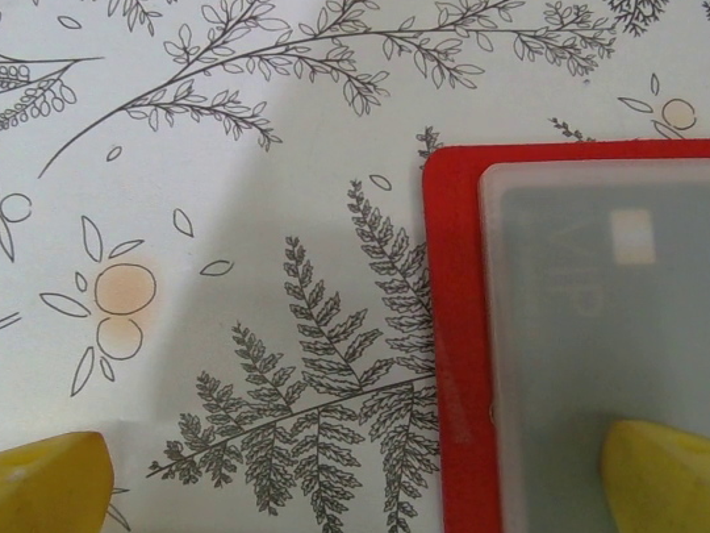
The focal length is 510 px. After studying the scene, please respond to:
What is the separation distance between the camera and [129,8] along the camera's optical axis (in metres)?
0.115

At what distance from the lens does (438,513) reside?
0.100m

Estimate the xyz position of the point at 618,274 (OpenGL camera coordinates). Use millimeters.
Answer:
(55, -2, -107)

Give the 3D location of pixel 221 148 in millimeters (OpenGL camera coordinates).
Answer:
(-29, 26, -110)

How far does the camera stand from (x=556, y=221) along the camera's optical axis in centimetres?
10.9

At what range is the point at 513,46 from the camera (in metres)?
0.116

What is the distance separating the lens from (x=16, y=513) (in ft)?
0.226

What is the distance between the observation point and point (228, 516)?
0.325 feet

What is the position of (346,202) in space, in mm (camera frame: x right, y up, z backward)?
(-2, 14, -109)

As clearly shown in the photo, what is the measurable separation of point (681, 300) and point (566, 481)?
0.145 feet

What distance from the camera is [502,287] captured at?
4.18 inches

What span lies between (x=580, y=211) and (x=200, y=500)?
98 millimetres

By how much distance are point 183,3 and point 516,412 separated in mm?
115

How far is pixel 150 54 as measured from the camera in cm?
11.4

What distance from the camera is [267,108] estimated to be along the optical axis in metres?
0.112

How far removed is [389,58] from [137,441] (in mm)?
97

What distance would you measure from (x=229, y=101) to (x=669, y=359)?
10.7 cm

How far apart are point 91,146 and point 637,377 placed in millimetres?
124
